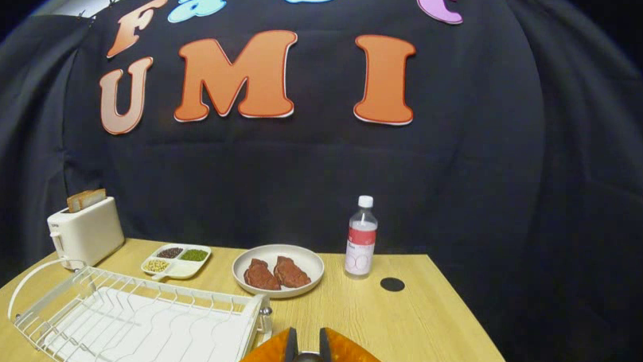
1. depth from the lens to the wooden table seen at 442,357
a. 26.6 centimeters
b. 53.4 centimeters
a. 26.6 centimeters
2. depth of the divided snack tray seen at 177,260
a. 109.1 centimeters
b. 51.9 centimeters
b. 51.9 centimeters
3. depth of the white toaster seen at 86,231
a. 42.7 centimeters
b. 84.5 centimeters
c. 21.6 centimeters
a. 42.7 centimeters
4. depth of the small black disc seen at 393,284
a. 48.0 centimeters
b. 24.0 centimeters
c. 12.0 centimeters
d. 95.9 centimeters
a. 48.0 centimeters
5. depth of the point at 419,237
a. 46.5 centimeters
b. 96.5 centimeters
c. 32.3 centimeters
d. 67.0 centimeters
d. 67.0 centimeters
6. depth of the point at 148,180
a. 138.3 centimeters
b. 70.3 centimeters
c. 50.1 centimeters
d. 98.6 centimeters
b. 70.3 centimeters
